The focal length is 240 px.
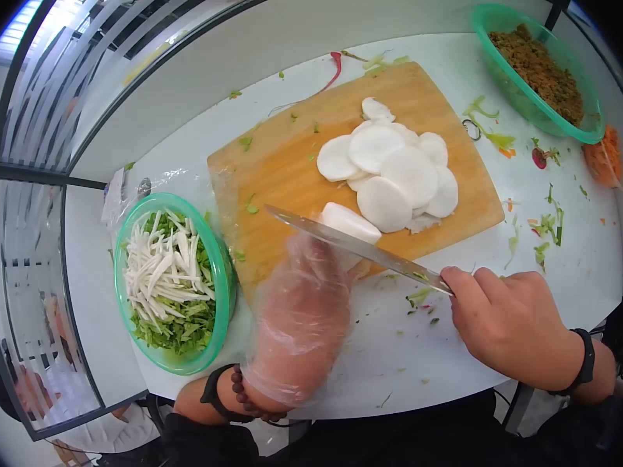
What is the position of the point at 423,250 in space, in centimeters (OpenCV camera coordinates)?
(11.1, 1.6, 22.0)

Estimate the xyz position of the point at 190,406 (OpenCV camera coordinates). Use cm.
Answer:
(-14.7, 21.1, 20.7)

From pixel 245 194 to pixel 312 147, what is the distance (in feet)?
0.320

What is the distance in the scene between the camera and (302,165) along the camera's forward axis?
0.858ft

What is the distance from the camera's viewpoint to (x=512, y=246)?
8.07 inches

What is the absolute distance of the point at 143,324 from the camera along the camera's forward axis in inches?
9.69

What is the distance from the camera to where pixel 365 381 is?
24.1 cm

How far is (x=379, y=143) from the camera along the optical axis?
0.685ft

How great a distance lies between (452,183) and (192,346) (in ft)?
1.176

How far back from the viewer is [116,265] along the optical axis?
0.280 m

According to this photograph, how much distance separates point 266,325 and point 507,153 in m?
0.327

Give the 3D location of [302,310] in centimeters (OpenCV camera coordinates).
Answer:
(-0.6, 5.7, 17.1)

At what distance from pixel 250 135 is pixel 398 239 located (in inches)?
8.56

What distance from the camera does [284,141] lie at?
269 mm

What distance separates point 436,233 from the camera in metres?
0.218

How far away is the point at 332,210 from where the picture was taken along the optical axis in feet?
0.673

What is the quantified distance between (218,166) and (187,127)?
0.138 meters
